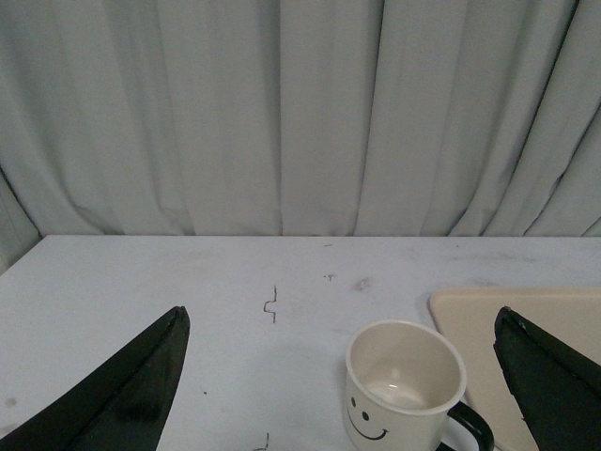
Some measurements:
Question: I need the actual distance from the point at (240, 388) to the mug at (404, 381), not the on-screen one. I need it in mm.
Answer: Best guess: 166 millimeters.

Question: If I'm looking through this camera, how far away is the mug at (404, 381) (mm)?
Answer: I'd estimate 381 millimeters.

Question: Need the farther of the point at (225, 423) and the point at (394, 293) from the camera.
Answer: The point at (394, 293) is deeper.

